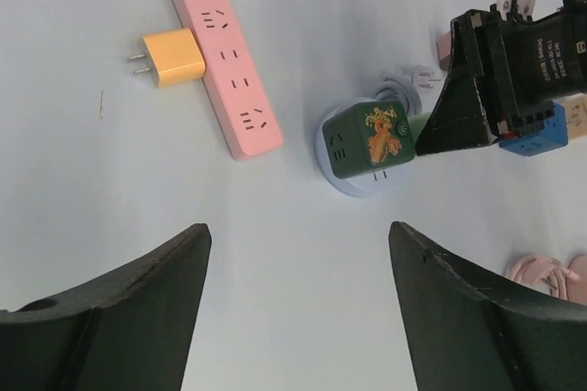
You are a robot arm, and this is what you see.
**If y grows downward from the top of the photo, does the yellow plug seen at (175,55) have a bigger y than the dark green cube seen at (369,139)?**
No

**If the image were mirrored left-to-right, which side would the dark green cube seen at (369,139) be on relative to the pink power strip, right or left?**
Left

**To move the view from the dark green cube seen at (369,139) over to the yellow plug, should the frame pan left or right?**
Left

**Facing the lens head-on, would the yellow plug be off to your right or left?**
Right

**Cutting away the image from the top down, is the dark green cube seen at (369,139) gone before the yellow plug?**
No

